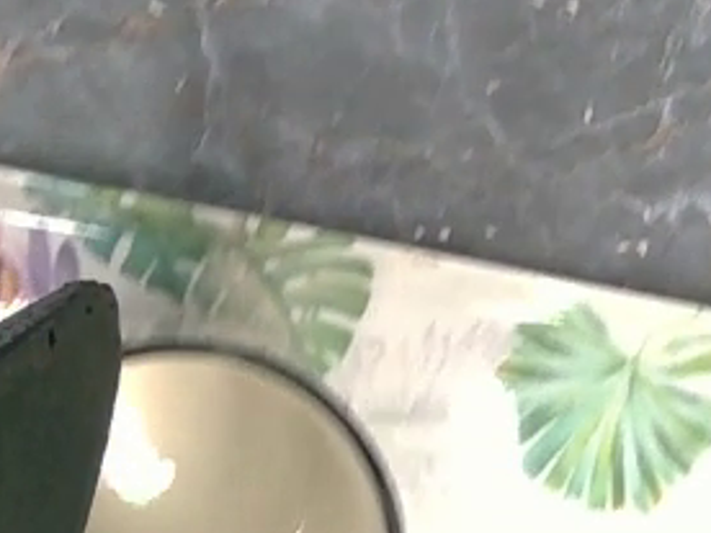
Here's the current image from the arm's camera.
### depth from camera for point x=583, y=212
A. 691 mm
B. 327 mm
C. 475 mm
B. 327 mm

### Tell me the distance from the viewpoint to point x=534, y=387.
A. 323 mm
B. 480 mm
C. 713 mm
D. 217 mm
A. 323 mm

### Find the distance between point x=83, y=395 and the camera.
A. 78 mm
B. 140 mm
B. 140 mm

### What's the z-distance of point x=106, y=29 from the camera?
A. 968 mm
B. 171 mm
C. 543 mm
D. 305 mm
D. 305 mm

### What's the depth of point x=426, y=395 in this frame?
A. 125 mm
B. 318 mm
C. 200 mm
D. 507 mm
B. 318 mm

### Determine the distance from point x=534, y=387 to point x=565, y=258.
A. 39 mm
B. 59 mm
A. 39 mm

